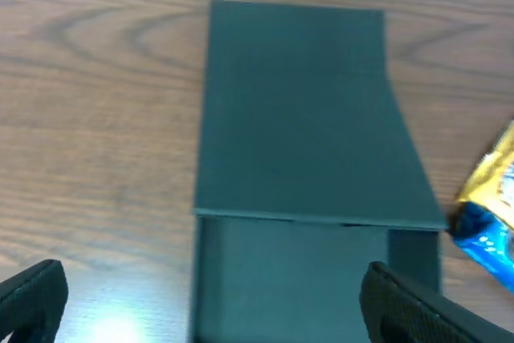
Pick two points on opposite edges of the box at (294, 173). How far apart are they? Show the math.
True size: about 20.1 cm
Edge pixels: (198, 171), (426, 178)
Size in the image = sqrt((426 - 198)^2 + (178 - 171)^2) = 228 px
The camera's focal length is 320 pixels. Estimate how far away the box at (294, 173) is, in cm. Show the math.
Distance from the camera = focal length * true size / size in the image = 320 * 20.1 / 228 = 28.2 cm
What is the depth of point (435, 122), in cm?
35.0
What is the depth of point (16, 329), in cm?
7.5
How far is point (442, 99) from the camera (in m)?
0.355
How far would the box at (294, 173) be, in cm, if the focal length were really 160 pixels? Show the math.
Distance from the camera = focal length * true size / size in the image = 160 * 20.1 / 228 = 14.1 cm
